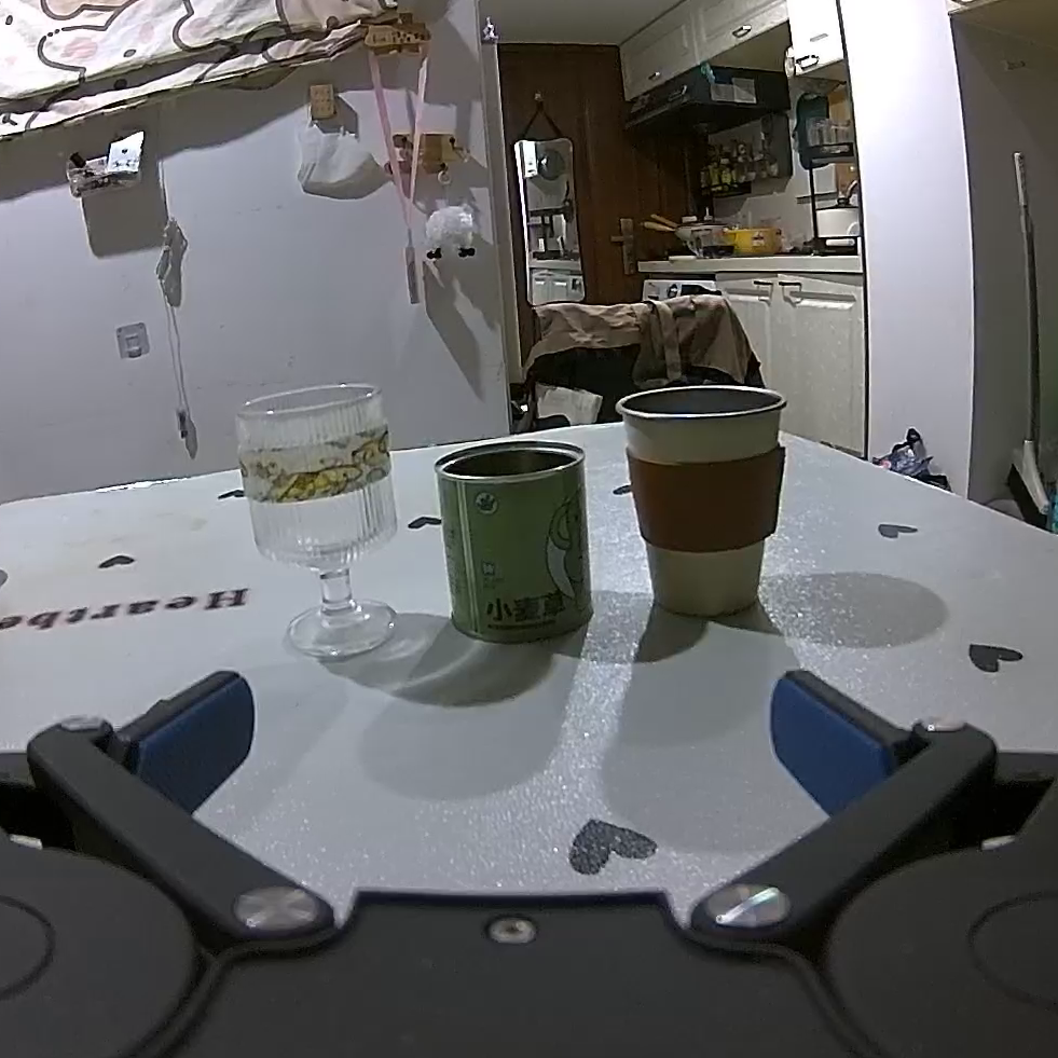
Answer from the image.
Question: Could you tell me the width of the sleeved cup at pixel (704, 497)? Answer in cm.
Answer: Maybe 7.0 cm.

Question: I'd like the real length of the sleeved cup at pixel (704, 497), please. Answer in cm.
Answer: Estimated 11.7 cm.

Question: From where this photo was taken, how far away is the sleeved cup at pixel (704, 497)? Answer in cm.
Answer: I'd say 36.2 cm.

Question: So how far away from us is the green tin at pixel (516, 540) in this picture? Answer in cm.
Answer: 36.2 cm or so.

